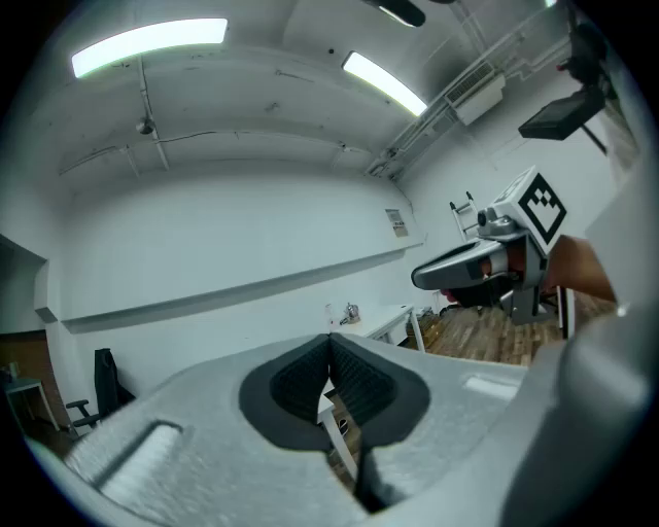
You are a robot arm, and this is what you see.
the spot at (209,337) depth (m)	1.06
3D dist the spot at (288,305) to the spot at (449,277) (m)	1.50
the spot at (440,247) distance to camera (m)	2.64
